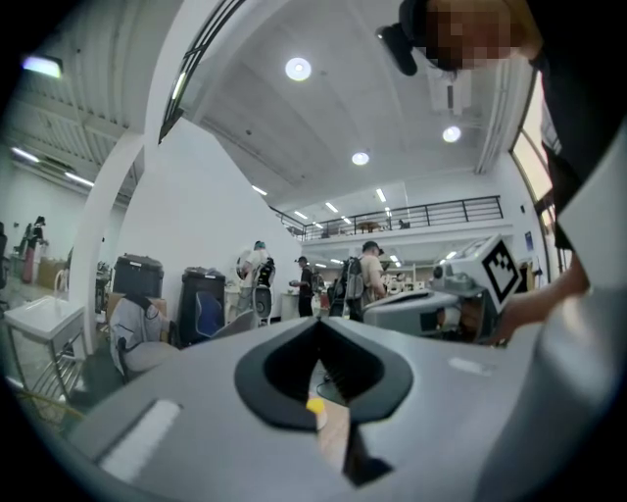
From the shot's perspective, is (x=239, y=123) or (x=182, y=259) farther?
(x=239, y=123)

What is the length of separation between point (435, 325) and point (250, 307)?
241.3 cm

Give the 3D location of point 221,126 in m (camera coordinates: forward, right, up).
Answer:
(4.065, -3.628, 4.371)

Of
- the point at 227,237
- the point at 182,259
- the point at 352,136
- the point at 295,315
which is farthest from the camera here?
the point at 352,136

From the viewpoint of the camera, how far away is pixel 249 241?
3003mm

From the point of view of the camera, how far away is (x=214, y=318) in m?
1.376

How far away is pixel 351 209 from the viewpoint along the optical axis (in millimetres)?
8577

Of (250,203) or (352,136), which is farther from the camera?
(352,136)

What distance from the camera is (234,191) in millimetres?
2764

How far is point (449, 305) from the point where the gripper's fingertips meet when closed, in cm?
14.6

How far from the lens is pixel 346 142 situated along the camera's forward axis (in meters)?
4.751

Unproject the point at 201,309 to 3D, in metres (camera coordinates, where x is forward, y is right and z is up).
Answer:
(1.132, -1.126, -0.617)

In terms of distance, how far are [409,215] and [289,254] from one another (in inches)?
184.51

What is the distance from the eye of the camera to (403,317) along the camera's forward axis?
0.151 metres

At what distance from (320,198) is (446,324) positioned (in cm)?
791.1

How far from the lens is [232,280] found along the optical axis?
254.2 cm

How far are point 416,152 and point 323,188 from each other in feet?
14.627

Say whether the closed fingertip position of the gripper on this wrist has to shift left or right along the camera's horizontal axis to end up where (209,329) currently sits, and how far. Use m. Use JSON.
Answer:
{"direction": "left", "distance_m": 1.148}

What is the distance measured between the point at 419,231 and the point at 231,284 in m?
5.349

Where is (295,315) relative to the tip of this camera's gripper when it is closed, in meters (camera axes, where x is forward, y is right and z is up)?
(3.249, -0.593, -1.649)

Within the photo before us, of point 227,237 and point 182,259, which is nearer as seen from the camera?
point 182,259

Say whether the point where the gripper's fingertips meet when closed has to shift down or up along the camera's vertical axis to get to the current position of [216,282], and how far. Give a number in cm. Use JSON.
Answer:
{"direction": "down", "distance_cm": 43.9}

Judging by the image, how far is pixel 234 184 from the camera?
276.3cm

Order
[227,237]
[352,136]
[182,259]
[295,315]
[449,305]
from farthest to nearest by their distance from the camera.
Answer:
[352,136]
[295,315]
[227,237]
[182,259]
[449,305]

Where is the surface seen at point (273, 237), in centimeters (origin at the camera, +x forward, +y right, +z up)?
(362.9, -114.8, 17.3)

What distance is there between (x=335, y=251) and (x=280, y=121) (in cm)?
524.9

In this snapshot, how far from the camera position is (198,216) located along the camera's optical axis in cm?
212.5
